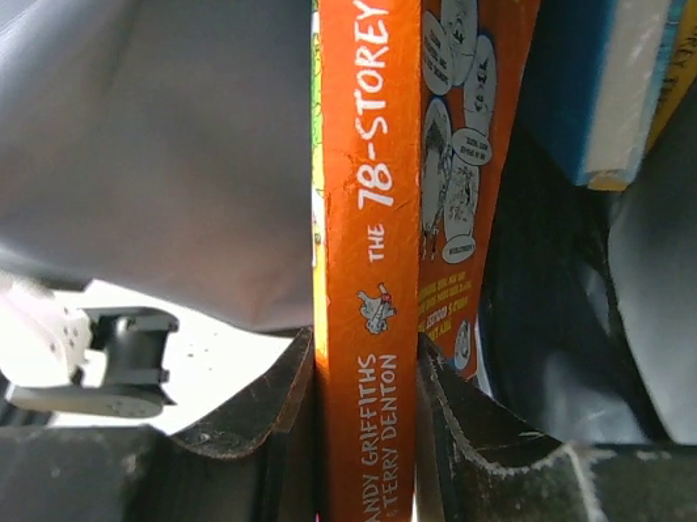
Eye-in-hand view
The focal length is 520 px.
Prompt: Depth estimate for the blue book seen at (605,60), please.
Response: Maybe 19.6 centimeters.

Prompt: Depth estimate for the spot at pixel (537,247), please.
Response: Maybe 31.8 centimeters.

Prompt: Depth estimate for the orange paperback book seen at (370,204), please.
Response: Maybe 10.7 centimeters.

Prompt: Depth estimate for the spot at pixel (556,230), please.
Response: Maybe 31.3 centimeters.

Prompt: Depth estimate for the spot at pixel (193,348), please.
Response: Maybe 46.7 centimeters.

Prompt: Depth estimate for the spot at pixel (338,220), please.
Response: Maybe 10.6 centimeters.

